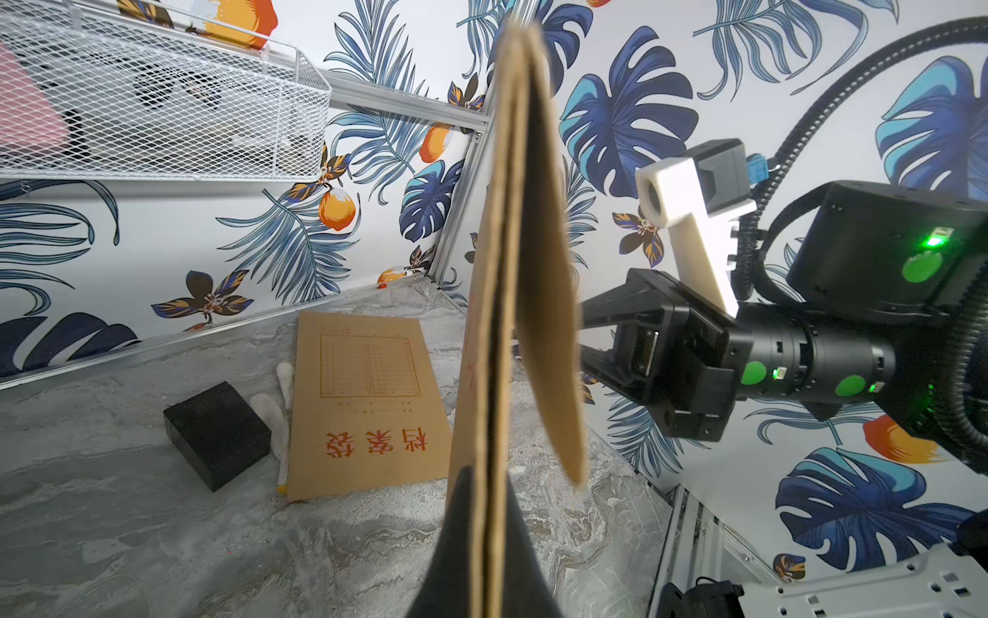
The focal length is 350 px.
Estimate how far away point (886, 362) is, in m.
0.203
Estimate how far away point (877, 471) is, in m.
0.522
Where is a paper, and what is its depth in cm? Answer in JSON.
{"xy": [368, 417], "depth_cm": 53.9}
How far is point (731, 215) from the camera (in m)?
0.193
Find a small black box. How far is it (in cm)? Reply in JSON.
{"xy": [217, 432], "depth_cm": 41.2}
